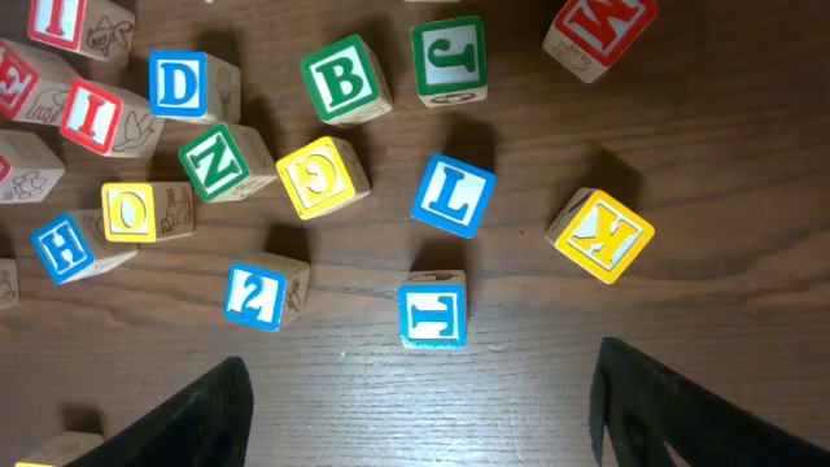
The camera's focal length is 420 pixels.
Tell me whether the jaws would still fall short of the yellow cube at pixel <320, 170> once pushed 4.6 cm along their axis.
Yes
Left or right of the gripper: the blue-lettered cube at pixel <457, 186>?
Right
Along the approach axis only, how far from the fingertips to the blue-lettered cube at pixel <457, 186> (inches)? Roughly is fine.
About 4 in
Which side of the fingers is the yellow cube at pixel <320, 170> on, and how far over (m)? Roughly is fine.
0.04 m to the left
